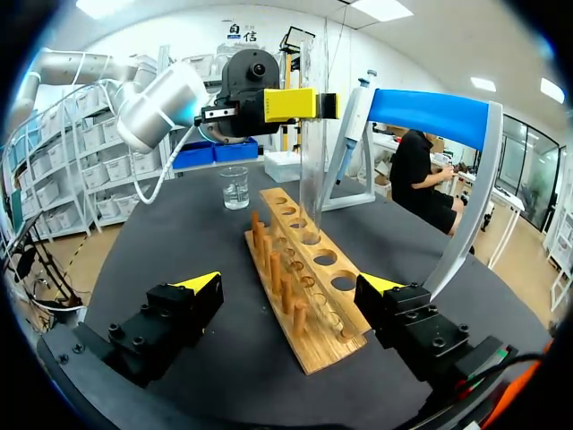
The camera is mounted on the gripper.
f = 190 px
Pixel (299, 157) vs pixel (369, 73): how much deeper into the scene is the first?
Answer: roughly 33.0 cm
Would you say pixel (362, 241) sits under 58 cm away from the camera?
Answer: yep
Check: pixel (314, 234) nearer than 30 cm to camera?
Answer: yep
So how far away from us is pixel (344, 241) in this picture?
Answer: roughly 31.8 cm
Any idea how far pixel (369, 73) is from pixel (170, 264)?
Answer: roughly 47.4 cm
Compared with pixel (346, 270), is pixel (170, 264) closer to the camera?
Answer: nope
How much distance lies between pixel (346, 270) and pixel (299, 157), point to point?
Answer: roughly 48.8 cm
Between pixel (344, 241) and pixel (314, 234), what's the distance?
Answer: roughly 15.9 cm
